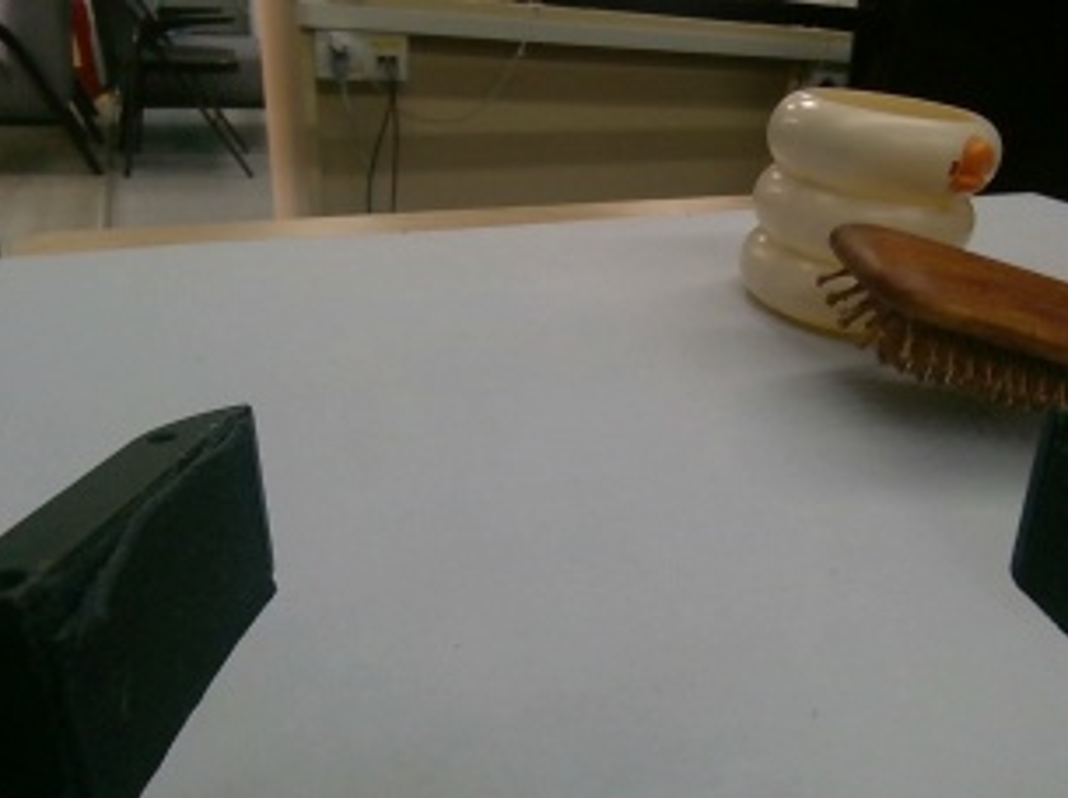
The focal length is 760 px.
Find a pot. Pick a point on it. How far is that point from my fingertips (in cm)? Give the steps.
Where the fingertips would meet: pixel (627, 434), depth ≈ 11.2 cm
Pot: pixel (873, 194), depth ≈ 33.0 cm
Ahead = object depth − fingertip depth = 33.0 − 11.2 = 21.8 cm
Right of the fingertips ≈ 12.7 cm
Down from the fingertips ≈ -10.1 cm
Total distance = √(ahead² + right² + down²) = √(21.8² + 12.7² + (-10.1)²) = 27.2 cm
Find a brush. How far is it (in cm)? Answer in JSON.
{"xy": [1013, 316], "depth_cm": 25.3}
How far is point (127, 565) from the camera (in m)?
0.066
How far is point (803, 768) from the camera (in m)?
0.161
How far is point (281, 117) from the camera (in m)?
1.705
